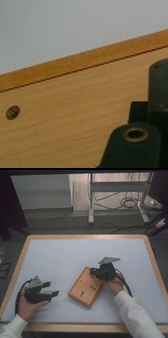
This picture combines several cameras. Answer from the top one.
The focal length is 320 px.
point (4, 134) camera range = 12 cm.
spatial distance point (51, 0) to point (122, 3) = 6 cm.
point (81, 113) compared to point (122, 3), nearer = Point (81, 113).
